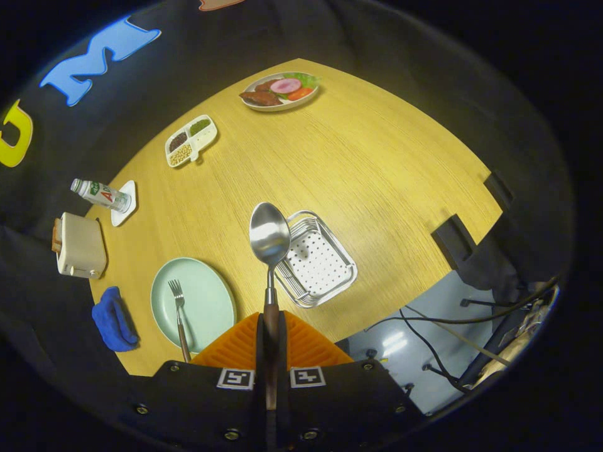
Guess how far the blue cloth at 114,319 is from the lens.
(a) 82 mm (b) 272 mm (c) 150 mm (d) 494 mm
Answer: (b) 272 mm
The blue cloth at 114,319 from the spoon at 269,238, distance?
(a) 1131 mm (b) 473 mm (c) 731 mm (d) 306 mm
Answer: (b) 473 mm
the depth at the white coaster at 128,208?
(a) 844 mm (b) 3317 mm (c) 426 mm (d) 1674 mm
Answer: (c) 426 mm
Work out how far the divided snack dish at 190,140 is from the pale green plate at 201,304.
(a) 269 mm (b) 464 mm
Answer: (b) 464 mm
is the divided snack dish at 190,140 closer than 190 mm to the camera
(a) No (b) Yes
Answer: (a) No
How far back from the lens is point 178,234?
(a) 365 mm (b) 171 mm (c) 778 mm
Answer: (a) 365 mm
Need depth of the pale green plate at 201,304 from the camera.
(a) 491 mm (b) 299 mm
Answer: (b) 299 mm
